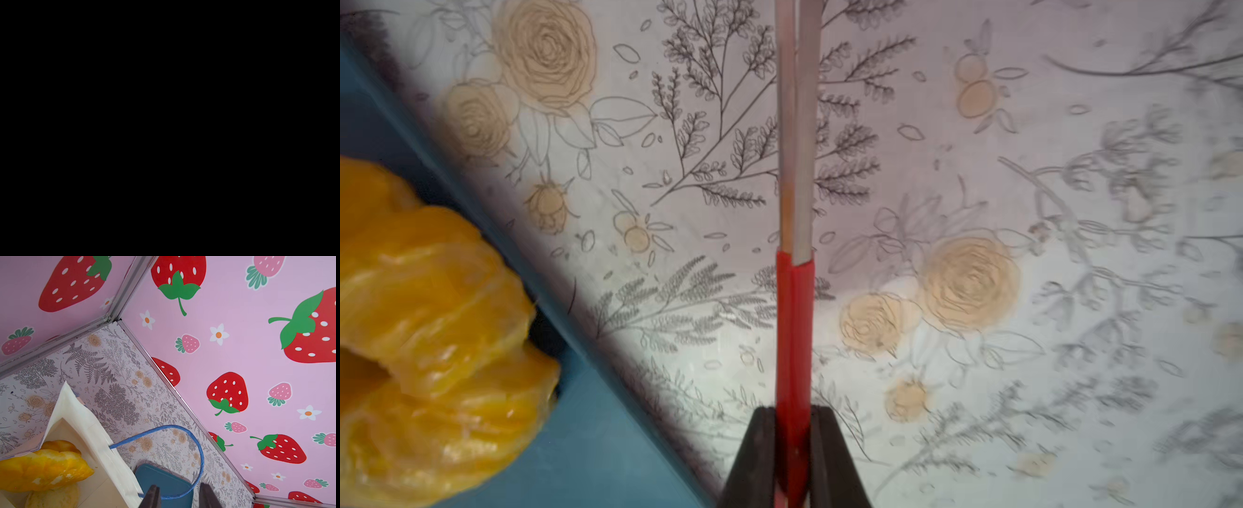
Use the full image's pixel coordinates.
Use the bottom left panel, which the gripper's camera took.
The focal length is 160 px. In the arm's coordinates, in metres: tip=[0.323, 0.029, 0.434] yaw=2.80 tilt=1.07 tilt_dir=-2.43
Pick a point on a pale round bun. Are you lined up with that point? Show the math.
Pale round bun: pixel (52, 505)
Spot straight below the gripper: (74, 477)
Gap right in the picture ≈ -0.022 m
Gap up in the picture ≈ -0.047 m
Picture right, in the arm's axes = (cos(yaw), sin(yaw)) = (cos(2.80), sin(2.80)) = (-0.942, 0.335)
Picture up, in the arm's axes = (-sin(yaw), cos(yaw)) = (-0.335, -0.942)
Move = gap right × picture right + gap up × picture up = -0.022 × (-0.942, 0.335) + (-0.047) × (-0.335, -0.942) = (0.036, 0.037) m
Target = tip + move = (0.323, 0.029) + (0.036, 0.037) = (0.359, 0.066) m
Distance to move = √(0.036² + 0.037²) = 0.052 m
Lined up (within 0.02 m)? 0.052 ≥ 0.02, so no
